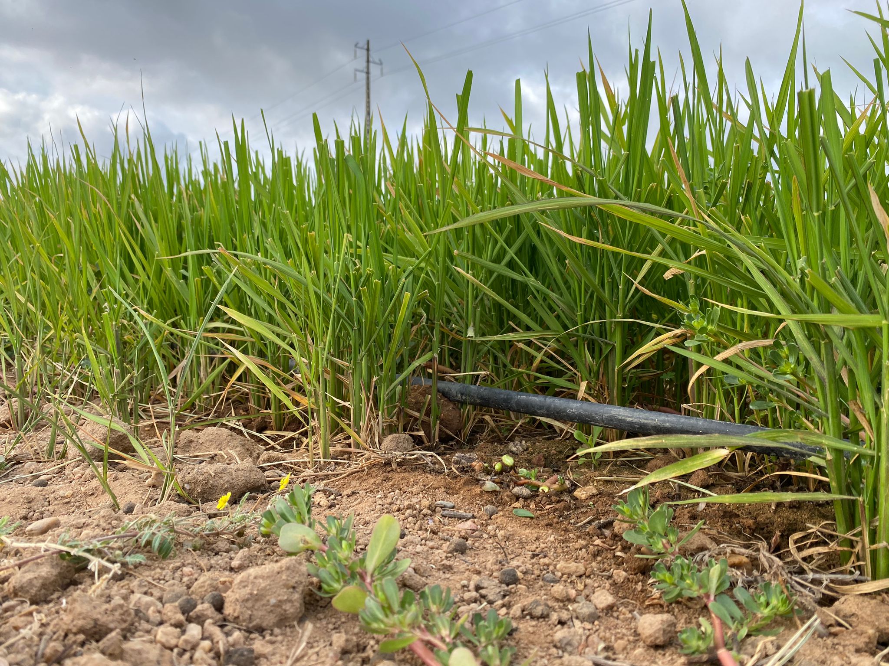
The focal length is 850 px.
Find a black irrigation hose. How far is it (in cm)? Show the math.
Position in the image: (612, 416)
Endpoints: (416, 381), (821, 452)
Size in pixels = √((821 - 416)² + (452 - 381)²) = 411 px
Real size ≈ 34.0 cm
Depth = focal length · real size / size in pixels = 850 · 34.0 / 411 = 70.3 cm
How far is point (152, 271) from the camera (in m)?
0.915
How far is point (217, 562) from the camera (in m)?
0.542
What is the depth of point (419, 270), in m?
0.805
